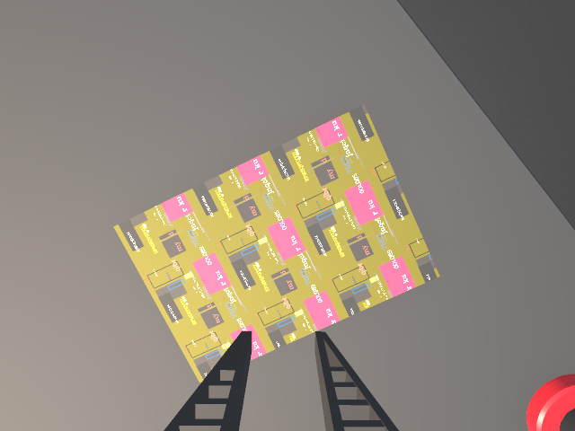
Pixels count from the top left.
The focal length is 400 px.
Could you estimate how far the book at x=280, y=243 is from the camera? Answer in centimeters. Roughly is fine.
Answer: 36 cm.
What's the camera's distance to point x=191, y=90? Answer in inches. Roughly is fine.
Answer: 14 in.
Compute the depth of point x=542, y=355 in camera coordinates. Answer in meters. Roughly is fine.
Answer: 0.40 m.
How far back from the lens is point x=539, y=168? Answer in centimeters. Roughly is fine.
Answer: 99 cm.
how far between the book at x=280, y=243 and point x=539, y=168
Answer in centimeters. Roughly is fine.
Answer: 90 cm.
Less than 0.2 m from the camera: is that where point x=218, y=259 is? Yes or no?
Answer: No.
